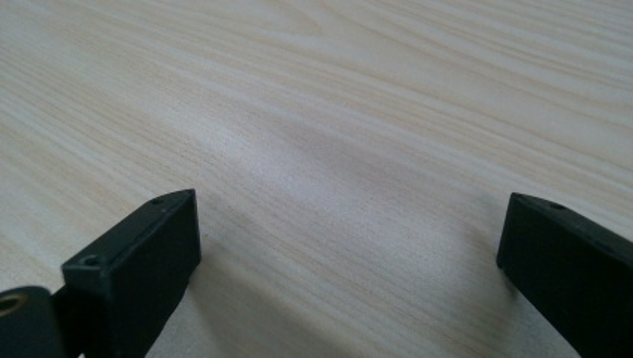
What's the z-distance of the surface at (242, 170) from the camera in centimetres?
11 cm
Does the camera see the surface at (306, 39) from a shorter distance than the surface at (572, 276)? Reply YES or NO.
NO
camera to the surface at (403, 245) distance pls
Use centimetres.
10 cm
